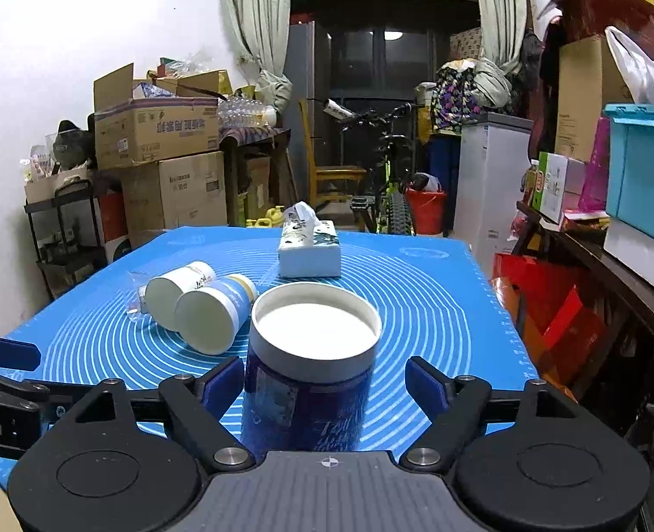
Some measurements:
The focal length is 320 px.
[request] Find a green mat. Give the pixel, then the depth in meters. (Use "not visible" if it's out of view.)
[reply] not visible
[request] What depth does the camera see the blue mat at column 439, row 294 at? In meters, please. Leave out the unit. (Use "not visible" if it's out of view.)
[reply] 0.4
